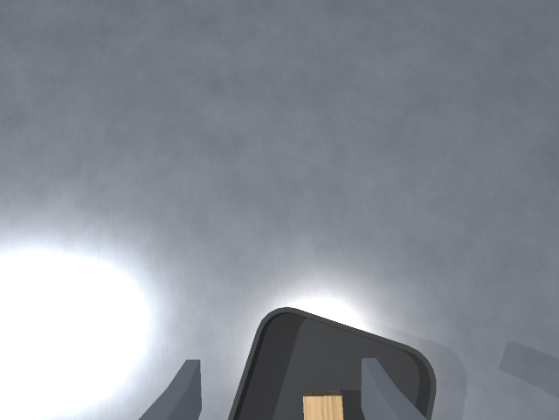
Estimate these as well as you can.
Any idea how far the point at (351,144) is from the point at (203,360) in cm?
The straight-line distance between the point at (351,144) and the point at (203,360) is 27.7 centimeters.
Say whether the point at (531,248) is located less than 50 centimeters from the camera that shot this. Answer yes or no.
yes
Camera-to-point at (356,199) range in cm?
Relative to the camera, the point at (356,199) sits at a depth of 39.0 centimeters.
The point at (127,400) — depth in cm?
The distance between the camera and the point at (127,400) comes out to 35.0 centimeters.
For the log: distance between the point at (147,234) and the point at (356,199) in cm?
The distance separating the point at (147,234) and the point at (356,199) is roughly 23.5 centimeters.
